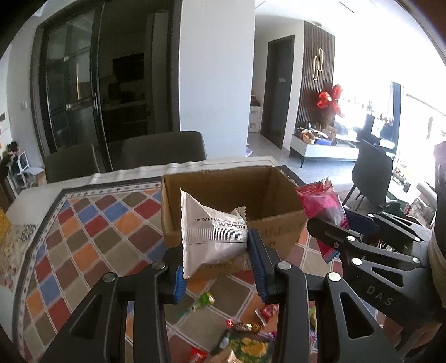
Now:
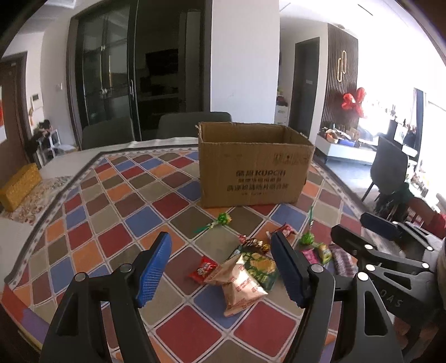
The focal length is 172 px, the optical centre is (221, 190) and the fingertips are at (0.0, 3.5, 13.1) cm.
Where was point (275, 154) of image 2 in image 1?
[265, 230]
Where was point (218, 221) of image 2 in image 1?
[201, 303]
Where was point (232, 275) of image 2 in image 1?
out of view
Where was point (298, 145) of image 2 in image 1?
[291, 214]
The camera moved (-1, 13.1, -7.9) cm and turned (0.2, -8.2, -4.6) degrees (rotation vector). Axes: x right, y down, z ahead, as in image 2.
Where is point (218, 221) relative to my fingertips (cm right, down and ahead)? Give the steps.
In image 1: (201, 303)
Lens distortion: too large to triangulate
Estimated depth ≈ 32.5 cm
Right of the camera ≈ -0.4 cm
Down from the camera ≈ 6.1 cm
From the fingertips = (right, down, depth) − fingertips = (-0.4, 6.1, 32.5) − (0.0, 3.5, 13.1) = (-0.4, 2.6, 19.4) cm
If I closed now, would that point be between the fingertips? no
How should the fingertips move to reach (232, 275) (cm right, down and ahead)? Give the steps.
In image 1: out of view, so can't triangulate
Estimated depth ≈ 20.3 cm
Right of the camera ≈ 1.5 cm
Down from the camera ≈ 11.1 cm
From the fingertips = (right, down, depth) − fingertips = (1.5, 11.1, 20.3) − (0.0, 3.5, 13.1) = (1.5, 7.6, 7.2) cm
If I closed now, would that point be between the fingertips? no
